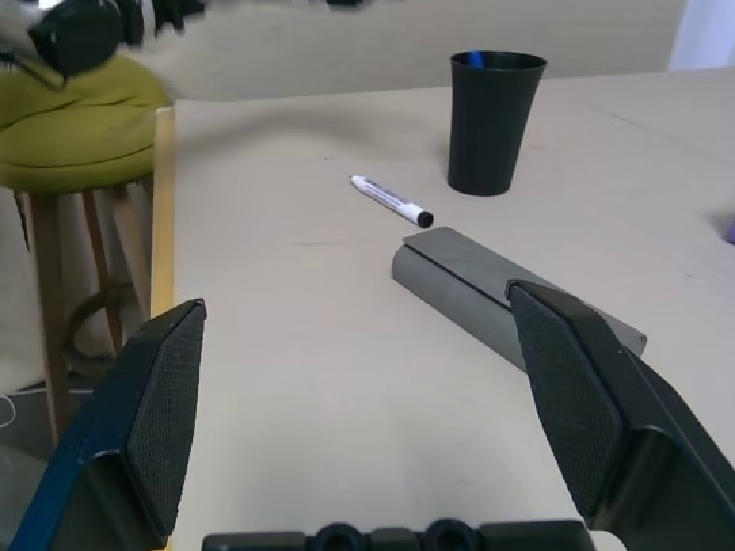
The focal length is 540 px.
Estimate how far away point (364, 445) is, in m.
0.268
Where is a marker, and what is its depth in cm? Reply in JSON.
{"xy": [370, 187], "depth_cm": 50.6}
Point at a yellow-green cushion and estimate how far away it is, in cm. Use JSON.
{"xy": [84, 136], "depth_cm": 84.2}
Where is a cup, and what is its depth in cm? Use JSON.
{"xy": [494, 84], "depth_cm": 44.5}
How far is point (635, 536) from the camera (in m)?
0.085
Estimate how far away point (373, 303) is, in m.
0.371
